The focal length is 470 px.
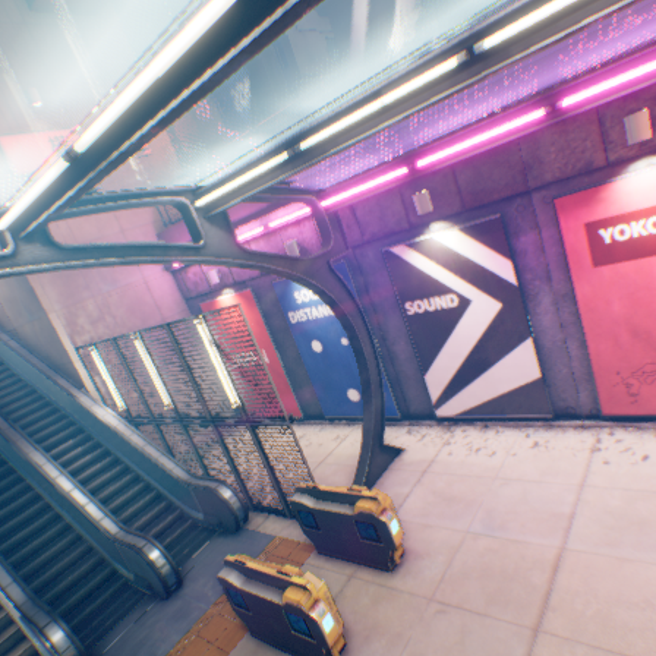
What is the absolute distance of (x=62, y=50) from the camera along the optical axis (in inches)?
551

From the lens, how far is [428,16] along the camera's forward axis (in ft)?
29.5

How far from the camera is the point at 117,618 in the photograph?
872 centimetres

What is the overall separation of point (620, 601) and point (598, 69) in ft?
24.4

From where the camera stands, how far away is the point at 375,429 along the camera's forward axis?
10.5 metres

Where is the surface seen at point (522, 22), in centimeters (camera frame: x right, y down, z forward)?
(165, -260, 429)

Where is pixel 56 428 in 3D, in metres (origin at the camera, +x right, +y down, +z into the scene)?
(-7.79, 2.90, 12.88)

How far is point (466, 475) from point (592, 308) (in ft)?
12.9

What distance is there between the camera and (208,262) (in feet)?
25.2

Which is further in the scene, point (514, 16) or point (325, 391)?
point (325, 391)

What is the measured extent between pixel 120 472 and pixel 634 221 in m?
12.5

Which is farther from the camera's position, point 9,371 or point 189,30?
point 9,371

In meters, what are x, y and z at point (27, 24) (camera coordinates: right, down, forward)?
(-8.51, -8.51, 13.34)

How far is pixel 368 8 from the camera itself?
96.0ft

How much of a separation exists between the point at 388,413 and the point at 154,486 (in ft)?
21.3

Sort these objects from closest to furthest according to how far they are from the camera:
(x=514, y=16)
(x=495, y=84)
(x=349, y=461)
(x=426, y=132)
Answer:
(x=514, y=16)
(x=495, y=84)
(x=426, y=132)
(x=349, y=461)

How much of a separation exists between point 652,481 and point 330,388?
304 inches

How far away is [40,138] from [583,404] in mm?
15229

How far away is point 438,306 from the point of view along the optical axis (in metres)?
10.5

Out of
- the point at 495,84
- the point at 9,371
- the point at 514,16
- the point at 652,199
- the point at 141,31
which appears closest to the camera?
the point at 514,16

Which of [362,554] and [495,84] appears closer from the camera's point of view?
[362,554]

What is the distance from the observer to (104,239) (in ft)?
46.3

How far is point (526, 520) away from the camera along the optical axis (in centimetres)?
775
